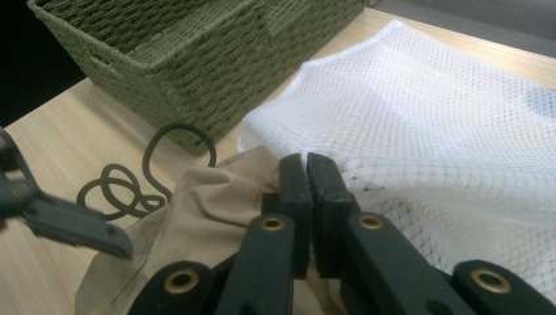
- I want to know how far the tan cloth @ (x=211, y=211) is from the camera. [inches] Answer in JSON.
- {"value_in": 4.9}
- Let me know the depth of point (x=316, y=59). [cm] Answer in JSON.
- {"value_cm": 39.4}
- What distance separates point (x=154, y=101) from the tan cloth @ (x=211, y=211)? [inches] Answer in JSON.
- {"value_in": 8.0}
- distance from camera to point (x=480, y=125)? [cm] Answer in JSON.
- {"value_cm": 30.3}
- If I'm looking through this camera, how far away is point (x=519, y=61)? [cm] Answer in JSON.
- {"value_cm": 35.3}
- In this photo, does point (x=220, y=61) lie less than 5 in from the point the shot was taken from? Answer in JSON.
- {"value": false}
